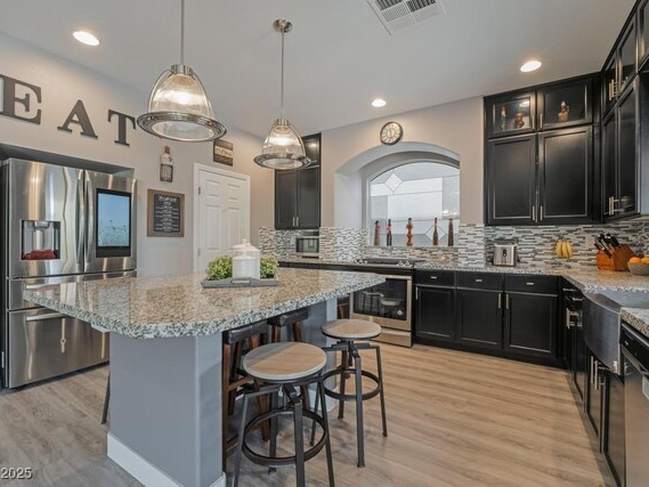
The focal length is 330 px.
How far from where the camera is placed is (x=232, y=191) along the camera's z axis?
14.9 ft

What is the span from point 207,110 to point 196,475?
1708 mm

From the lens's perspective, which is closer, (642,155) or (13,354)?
(642,155)

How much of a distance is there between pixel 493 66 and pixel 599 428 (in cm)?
281

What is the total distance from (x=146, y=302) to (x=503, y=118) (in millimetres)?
3655

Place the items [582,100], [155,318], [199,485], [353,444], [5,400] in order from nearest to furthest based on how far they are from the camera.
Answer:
[155,318] → [199,485] → [353,444] → [5,400] → [582,100]

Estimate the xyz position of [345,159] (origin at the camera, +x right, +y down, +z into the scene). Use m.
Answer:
(0.28, -1.14, 4.49)

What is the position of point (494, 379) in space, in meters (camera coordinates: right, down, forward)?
(1.43, 1.14, 2.76)

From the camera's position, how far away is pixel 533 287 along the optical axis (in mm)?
3021

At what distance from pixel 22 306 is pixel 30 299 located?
1.46 meters

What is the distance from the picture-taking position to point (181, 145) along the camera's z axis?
3890 millimetres

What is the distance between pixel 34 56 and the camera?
2.75 metres

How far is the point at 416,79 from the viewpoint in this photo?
3.16m

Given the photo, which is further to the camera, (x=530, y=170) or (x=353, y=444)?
(x=530, y=170)

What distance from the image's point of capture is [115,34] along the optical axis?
2.57 m

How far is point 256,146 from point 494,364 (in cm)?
408

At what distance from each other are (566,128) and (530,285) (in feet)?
5.06

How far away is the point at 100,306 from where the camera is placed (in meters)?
1.28

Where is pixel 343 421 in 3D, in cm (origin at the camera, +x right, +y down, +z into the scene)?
(13, 114, 213)

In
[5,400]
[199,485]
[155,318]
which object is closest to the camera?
[155,318]

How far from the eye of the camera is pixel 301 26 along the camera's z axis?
2409mm

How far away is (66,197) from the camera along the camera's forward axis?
2.78 metres
